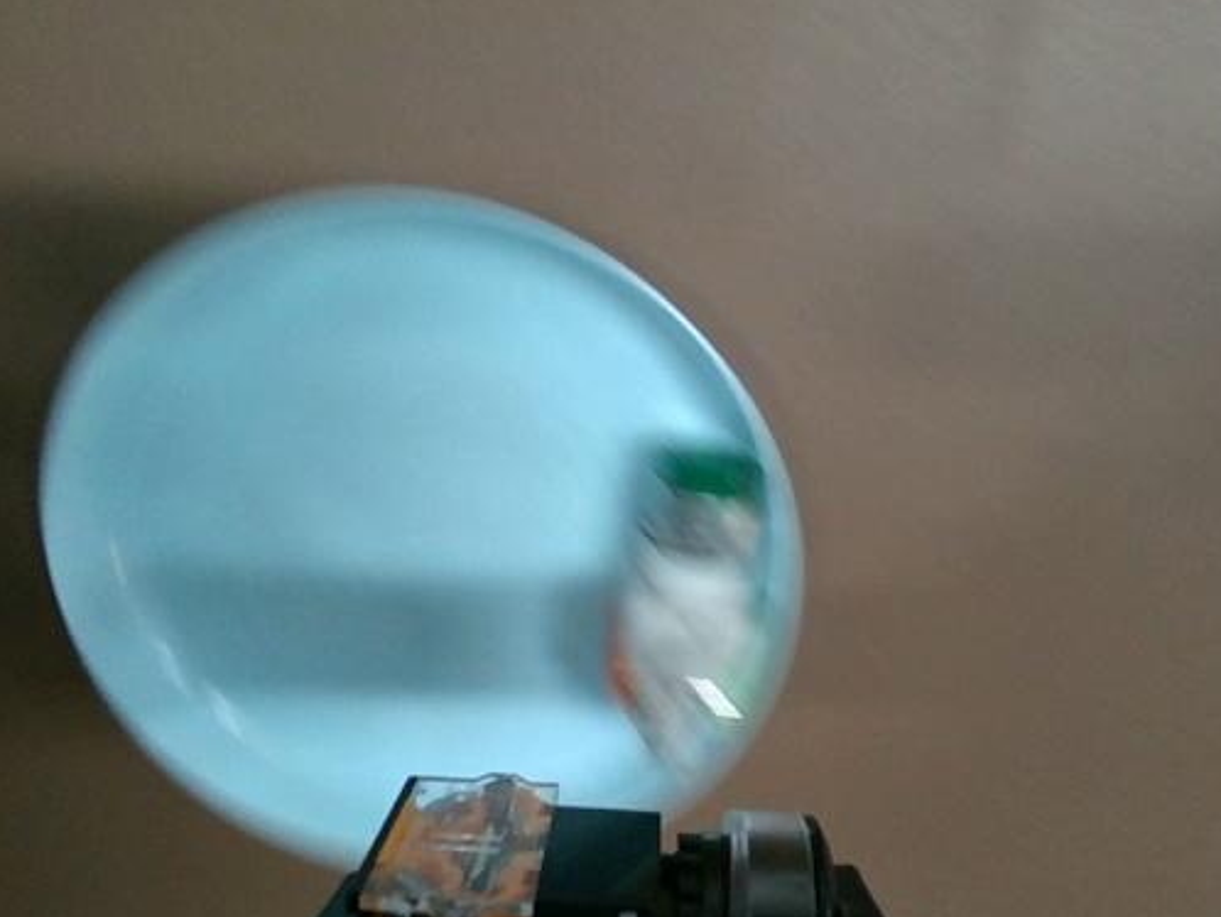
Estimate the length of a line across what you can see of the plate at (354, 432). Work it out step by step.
Physical size: about 18.6 cm
Edge pixels: (52, 575), (778, 455)
Size in pixels = sqrt((778 - 52)^2 + (575 - 455)^2) = 736 px
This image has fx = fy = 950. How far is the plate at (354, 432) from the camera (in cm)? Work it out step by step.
Depth = focal length * physical size / size in pixels = 950 * 18.6 / 736 = 24.0 cm
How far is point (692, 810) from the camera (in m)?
0.300
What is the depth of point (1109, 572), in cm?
27.2
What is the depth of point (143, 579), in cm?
25.0
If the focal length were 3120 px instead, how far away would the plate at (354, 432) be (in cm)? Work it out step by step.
Depth = focal length * physical size / size in pixels = 3120 * 18.6 / 736 = 78.8 cm
